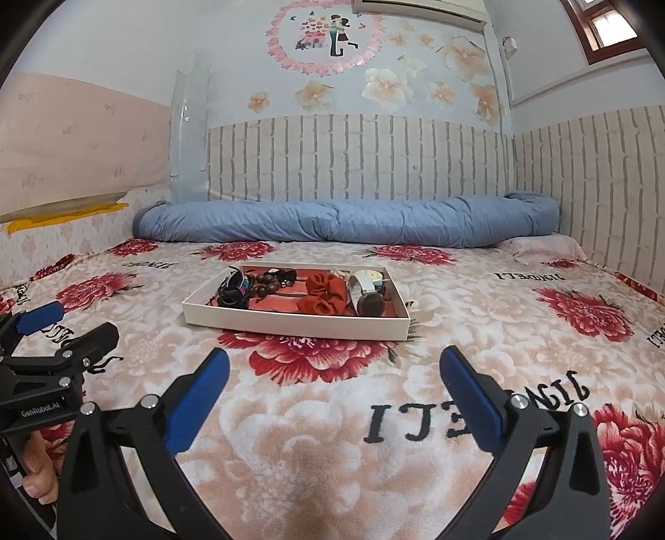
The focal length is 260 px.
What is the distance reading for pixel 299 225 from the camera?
0.936 metres

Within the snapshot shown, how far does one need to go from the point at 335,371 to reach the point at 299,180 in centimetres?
121.2

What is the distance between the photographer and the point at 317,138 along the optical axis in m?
1.229

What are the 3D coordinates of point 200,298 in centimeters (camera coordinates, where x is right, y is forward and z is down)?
(-22.4, 39.0, 4.4)

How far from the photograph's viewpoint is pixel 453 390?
9.1 centimetres

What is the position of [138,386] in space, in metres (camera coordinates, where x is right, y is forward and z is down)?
(-0.216, 0.201, 0.127)

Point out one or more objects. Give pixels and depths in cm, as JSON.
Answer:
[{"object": "rust-red scrunchie", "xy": [324, 296], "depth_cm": 40.0}, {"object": "watch", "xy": [363, 293], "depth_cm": 36.7}]

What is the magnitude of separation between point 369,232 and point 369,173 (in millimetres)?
522

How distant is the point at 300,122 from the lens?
3.959 ft

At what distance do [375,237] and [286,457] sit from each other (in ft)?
2.702

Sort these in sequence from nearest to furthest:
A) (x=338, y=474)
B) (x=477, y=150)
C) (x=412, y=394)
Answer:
(x=338, y=474) → (x=412, y=394) → (x=477, y=150)

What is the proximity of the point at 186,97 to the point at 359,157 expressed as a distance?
46.78 inches

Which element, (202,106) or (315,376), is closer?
(315,376)

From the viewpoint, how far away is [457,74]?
102.8 centimetres

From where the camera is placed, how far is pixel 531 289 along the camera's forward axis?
47.9 centimetres

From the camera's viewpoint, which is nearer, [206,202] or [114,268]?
[114,268]

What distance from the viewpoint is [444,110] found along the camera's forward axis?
1120 mm

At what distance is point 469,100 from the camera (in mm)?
1075
